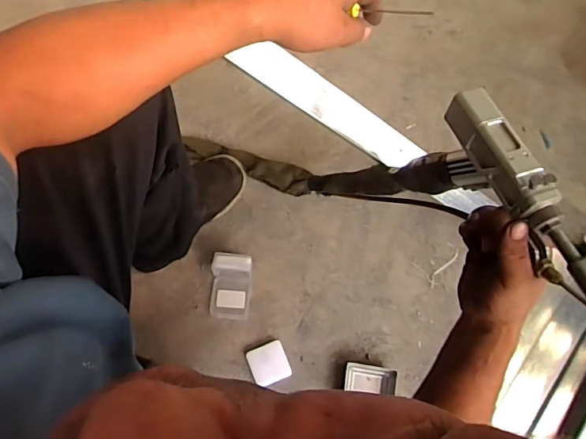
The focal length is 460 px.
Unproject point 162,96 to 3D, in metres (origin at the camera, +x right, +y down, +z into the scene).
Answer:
(-0.123, -0.117, 0.428)

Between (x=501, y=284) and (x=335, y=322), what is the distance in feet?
1.33

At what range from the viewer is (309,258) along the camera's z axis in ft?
2.77

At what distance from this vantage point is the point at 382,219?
853 millimetres

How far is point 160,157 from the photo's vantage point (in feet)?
1.53

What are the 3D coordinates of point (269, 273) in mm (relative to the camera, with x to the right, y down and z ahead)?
(-44, 99, 830)

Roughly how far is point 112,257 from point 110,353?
0.17 m

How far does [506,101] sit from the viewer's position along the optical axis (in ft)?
3.33

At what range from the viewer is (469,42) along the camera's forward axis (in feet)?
3.12

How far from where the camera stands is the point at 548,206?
0.39 metres

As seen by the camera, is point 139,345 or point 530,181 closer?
point 530,181

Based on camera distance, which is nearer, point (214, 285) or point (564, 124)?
point (214, 285)

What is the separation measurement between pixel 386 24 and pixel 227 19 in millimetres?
668

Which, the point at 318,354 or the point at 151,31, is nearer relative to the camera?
the point at 151,31

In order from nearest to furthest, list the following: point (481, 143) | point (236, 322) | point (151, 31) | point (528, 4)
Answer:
point (151, 31) < point (481, 143) < point (236, 322) < point (528, 4)

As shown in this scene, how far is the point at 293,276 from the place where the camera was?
83.6 centimetres

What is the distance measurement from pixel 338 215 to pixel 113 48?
582mm

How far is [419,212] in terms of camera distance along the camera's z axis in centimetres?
85.6

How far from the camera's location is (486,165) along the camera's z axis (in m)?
0.44

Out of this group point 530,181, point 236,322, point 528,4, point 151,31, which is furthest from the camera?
point 528,4

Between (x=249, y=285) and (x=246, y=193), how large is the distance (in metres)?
0.17

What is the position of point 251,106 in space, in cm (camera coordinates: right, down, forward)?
(-8.1, -22.1, 89.4)

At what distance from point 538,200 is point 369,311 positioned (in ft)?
1.57
